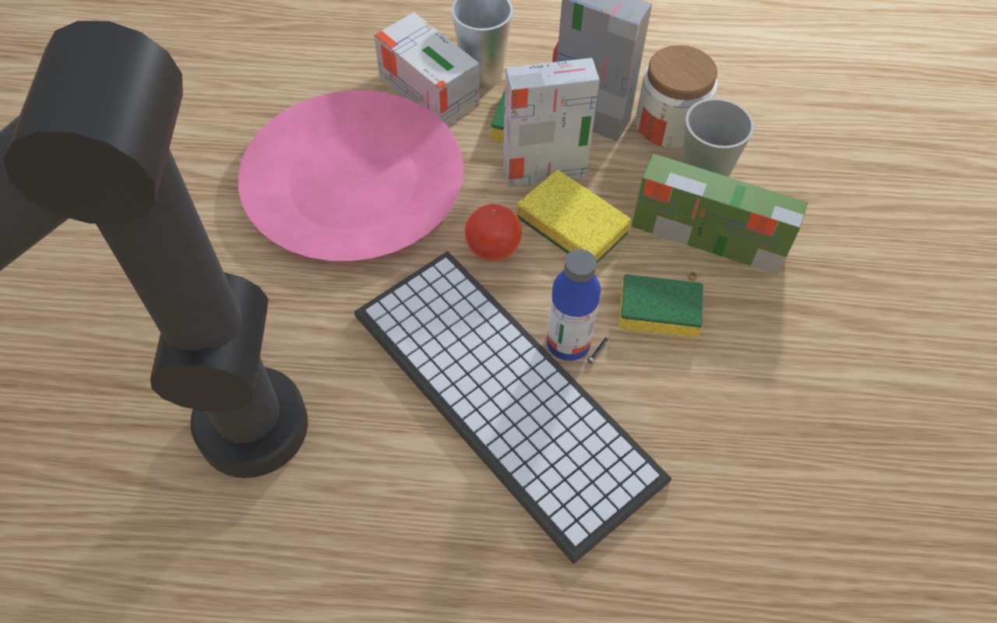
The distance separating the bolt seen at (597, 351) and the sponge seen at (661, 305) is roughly 8.7 centimetres.
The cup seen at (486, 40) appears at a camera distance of 112.9 centimetres.
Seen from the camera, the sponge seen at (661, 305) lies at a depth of 99.9 centimetres.
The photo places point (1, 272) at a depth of 104.2 centimetres.
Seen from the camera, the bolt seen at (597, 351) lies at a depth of 99.0 centimetres.
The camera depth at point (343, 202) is 109.9 centimetres.
